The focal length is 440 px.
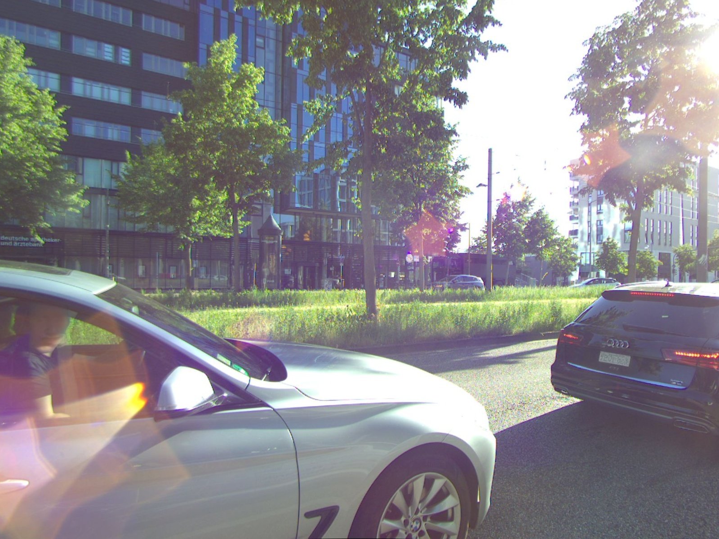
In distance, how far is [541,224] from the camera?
28156 mm

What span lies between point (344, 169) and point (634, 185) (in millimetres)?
10887

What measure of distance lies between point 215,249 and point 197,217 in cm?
1736

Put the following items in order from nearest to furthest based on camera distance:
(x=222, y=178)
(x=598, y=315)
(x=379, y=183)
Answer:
(x=598, y=315)
(x=222, y=178)
(x=379, y=183)

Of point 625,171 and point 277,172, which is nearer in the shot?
point 625,171

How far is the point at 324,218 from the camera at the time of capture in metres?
49.4

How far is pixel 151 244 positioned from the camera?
133 feet

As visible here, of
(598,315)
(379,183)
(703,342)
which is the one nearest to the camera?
(703,342)

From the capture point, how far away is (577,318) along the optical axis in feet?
15.5

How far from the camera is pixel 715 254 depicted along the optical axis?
222 feet

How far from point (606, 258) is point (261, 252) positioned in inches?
1691

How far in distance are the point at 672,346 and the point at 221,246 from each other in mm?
43373

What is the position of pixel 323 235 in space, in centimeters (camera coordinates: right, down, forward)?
(-399, -363, 4922)

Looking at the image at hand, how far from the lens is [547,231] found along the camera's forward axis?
27642 millimetres

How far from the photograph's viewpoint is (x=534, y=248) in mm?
27871

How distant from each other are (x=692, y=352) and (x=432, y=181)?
20.7 m

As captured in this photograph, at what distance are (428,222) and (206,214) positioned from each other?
54.0 feet

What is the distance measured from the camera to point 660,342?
3.84 meters

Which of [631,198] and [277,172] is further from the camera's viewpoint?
[277,172]

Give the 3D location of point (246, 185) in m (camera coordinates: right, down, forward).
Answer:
(-4.88, -3.48, 19.19)

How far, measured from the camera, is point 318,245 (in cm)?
4846

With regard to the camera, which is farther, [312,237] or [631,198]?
[312,237]

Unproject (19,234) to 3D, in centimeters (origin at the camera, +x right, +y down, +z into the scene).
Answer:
(-2670, -262, 3498)
